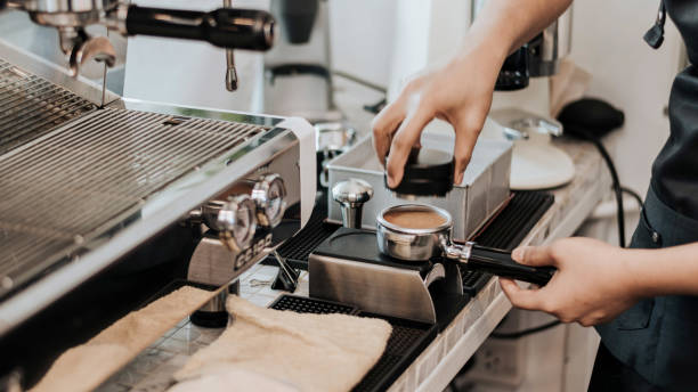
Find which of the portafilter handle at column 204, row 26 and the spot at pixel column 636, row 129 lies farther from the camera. The spot at pixel column 636, row 129.
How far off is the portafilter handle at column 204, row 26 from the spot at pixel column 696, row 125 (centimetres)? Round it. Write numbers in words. Fifty-two centimetres.
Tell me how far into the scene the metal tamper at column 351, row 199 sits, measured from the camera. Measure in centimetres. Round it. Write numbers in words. One hundred forty-eight centimetres.
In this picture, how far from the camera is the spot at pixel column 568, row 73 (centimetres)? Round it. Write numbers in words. One hundred ninety-six centimetres.
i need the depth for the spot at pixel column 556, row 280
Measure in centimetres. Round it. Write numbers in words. One hundred thirty-one centimetres.
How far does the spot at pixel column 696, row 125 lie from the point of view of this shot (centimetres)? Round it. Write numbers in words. One hundred thirty-six centimetres.
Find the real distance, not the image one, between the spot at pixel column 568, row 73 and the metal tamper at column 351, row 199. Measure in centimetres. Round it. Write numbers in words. Sixty-one centimetres.
